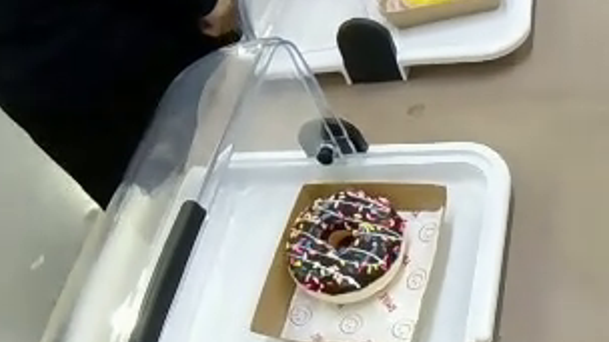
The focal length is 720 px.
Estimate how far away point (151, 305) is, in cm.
36.0
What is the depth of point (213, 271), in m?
0.613
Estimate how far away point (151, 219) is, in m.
0.415
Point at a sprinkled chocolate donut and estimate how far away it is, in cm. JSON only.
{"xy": [347, 241], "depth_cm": 57.8}
